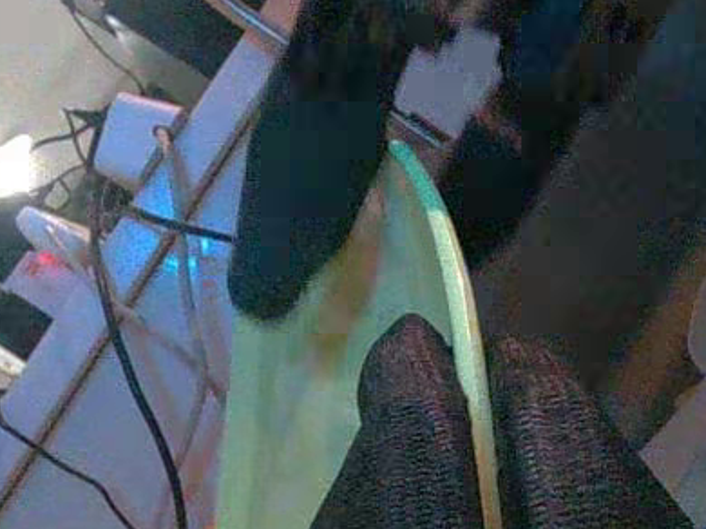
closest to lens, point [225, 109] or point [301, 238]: point [301, 238]
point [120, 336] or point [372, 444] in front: point [372, 444]
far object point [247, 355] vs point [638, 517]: point [247, 355]
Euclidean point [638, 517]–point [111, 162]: 572 mm
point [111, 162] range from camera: 584 mm
